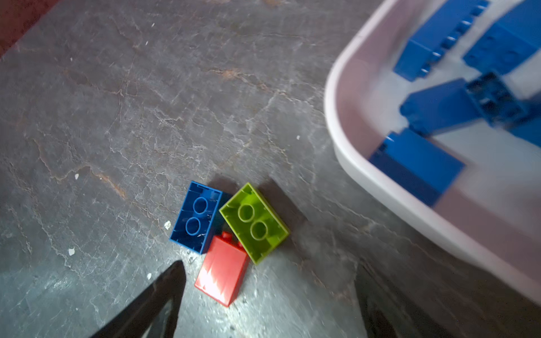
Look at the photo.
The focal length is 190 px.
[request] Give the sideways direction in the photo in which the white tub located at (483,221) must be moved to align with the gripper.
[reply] Left.
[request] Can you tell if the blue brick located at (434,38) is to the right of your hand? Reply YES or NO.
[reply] YES.
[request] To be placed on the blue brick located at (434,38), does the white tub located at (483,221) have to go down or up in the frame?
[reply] Up.
